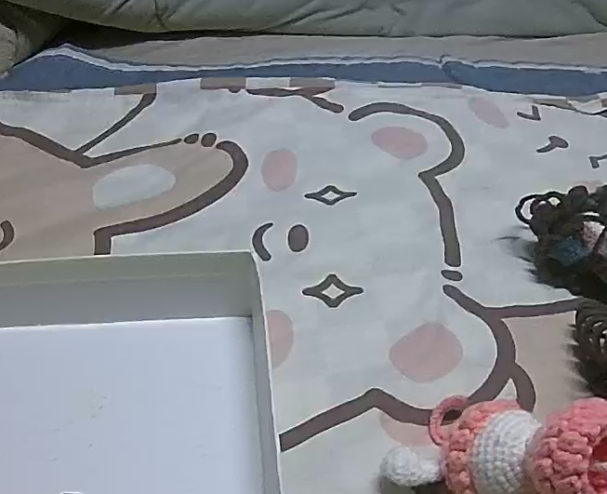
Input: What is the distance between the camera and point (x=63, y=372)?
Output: Point (x=63, y=372) sits about 38 cm away.
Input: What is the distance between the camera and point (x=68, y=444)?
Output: Point (x=68, y=444) sits about 34 cm away.
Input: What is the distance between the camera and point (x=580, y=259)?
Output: Point (x=580, y=259) sits about 44 cm away.
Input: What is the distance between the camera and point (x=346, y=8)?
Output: Point (x=346, y=8) sits about 76 cm away.
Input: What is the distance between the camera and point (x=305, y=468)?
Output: Point (x=305, y=468) sits about 34 cm away.
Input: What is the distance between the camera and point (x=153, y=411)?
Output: Point (x=153, y=411) sits about 36 cm away.
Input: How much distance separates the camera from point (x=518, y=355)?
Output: 40 cm, roughly.
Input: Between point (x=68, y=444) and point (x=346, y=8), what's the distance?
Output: Around 59 cm.
